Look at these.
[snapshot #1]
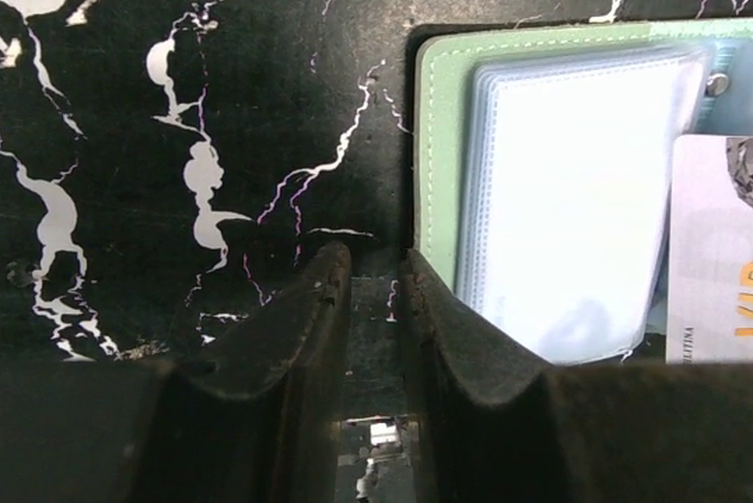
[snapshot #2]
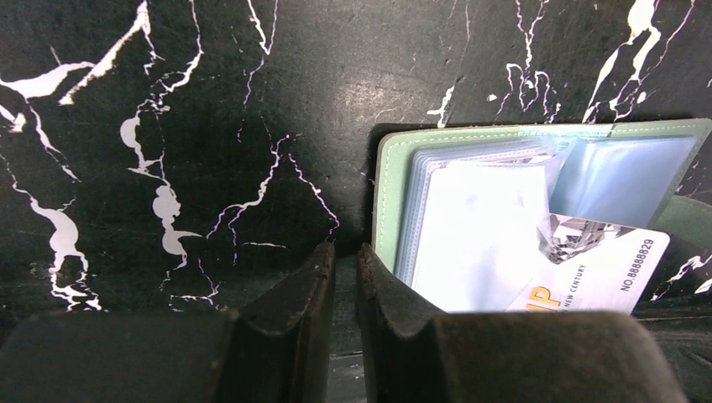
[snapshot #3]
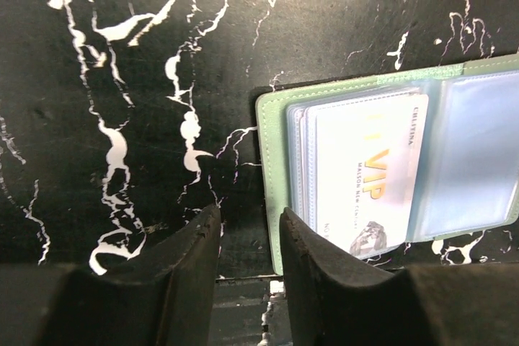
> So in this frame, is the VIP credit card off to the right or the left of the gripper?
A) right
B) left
A
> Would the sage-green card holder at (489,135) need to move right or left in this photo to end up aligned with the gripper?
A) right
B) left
B
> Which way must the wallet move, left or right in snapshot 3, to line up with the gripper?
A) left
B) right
A
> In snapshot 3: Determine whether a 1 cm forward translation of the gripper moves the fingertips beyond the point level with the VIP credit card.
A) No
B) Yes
A
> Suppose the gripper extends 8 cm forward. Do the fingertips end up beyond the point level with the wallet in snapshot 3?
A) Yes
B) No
A
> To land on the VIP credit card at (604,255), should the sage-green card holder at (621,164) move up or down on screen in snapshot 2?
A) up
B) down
B
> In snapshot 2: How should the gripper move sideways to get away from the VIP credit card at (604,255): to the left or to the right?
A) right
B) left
B
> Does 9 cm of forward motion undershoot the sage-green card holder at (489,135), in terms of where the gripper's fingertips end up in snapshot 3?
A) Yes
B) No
B
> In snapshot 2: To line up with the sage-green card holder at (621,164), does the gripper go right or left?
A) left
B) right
B
